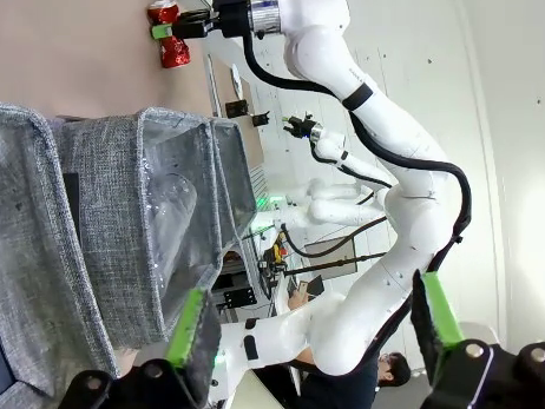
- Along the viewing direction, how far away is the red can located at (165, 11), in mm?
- 683 mm.
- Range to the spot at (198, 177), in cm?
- 60.6 cm.
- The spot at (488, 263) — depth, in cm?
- 345.8 cm.
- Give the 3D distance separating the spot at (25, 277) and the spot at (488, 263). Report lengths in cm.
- 383.5 cm.
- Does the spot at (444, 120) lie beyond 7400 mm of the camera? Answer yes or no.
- No.
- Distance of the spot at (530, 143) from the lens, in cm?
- 253.8 cm.
